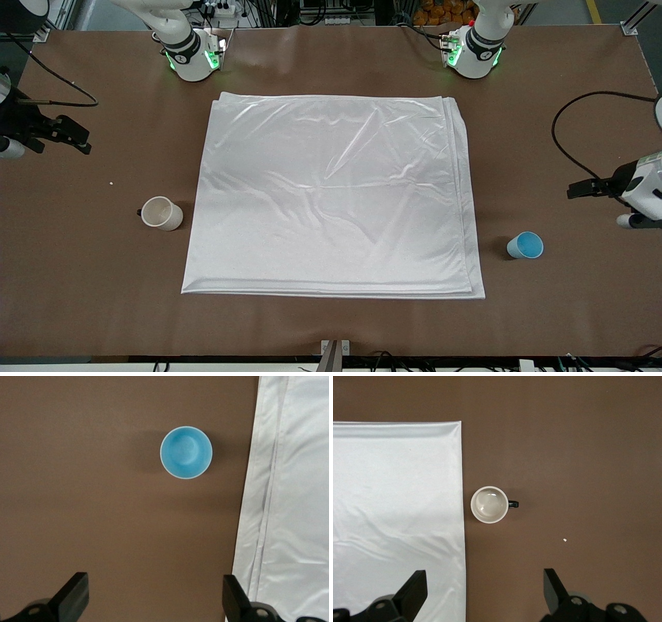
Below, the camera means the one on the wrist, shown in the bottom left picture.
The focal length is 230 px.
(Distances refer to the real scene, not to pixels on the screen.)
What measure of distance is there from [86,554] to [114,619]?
168 mm

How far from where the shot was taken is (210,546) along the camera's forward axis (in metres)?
0.46

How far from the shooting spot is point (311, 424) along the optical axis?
38.8cm

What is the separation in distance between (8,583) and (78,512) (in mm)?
239

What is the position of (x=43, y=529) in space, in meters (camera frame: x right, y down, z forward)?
(-0.245, 0.062, 0.468)

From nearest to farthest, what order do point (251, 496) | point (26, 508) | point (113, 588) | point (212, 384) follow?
point (212, 384) < point (251, 496) < point (26, 508) < point (113, 588)

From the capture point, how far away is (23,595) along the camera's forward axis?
0.51 m

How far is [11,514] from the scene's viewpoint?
463 mm

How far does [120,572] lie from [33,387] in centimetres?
38.3

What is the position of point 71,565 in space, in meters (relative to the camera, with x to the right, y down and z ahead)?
(-0.196, 0.141, 0.486)

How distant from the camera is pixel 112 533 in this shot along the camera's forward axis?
18.20 inches

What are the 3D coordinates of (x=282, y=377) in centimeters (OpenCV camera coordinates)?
(19.5, -20.1, 37.1)

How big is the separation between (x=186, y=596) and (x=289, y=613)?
0.23 meters

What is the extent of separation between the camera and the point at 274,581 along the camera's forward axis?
470 mm

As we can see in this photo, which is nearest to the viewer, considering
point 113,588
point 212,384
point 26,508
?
point 212,384

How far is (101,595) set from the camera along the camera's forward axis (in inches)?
19.79

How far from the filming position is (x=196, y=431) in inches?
13.16

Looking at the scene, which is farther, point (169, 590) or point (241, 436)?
point (169, 590)

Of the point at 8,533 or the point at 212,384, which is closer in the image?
the point at 212,384

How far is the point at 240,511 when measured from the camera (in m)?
0.44

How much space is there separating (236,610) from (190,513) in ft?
1.08

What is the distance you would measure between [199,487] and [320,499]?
0.23m

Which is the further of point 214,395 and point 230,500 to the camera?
point 230,500
